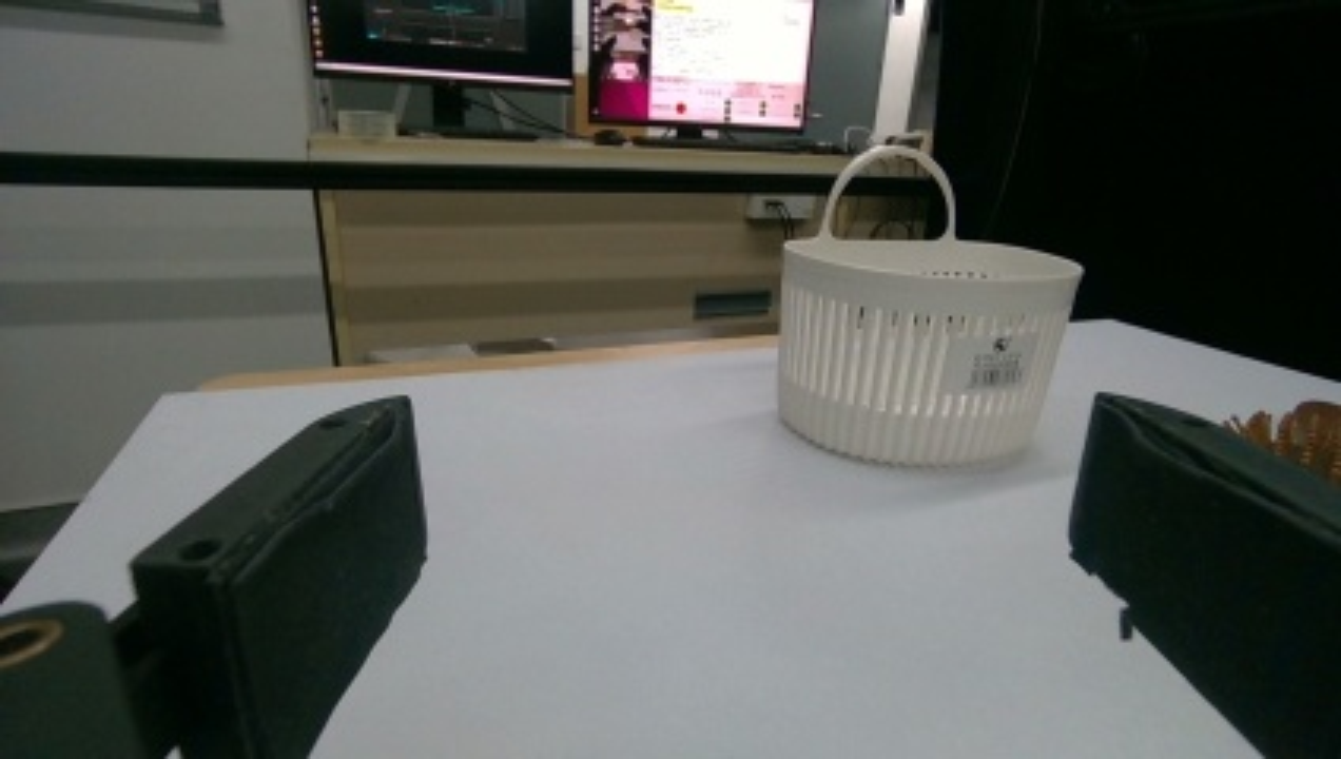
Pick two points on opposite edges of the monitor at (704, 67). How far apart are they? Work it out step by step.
Physical size ≈ 60.4 cm
Edges: (589, 67), (808, 67)
Size in pixels = 808 − 589 = 219 px
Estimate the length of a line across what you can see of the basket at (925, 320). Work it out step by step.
Physical size ≈ 14.5 cm
Edges: (787, 273), (1056, 356)
Size in pixels = √((1056 − 787)² + (356 − 273)²) = 282 px
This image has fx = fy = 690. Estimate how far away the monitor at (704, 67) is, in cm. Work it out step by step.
Depth = focal length × physical size ÷ size in pixels = 690 × 60.4 ÷ 219 = 190.3 cm
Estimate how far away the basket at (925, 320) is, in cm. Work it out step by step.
Depth = focal length × physical size ÷ size in pixels = 690 × 14.5 ÷ 282 = 35.5 cm
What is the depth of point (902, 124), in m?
4.734
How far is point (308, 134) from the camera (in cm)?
123.8
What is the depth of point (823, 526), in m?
0.299
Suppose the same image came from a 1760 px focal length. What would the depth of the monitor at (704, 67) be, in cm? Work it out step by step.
Depth = focal length × physical size ÷ size in pixels = 1760 × 60.4 ÷ 219 = 485.4 cm
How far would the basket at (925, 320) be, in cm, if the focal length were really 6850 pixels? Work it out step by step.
Depth = focal length × physical size ÷ size in pixels = 6850 × 14.5 ÷ 282 = 352.2 cm
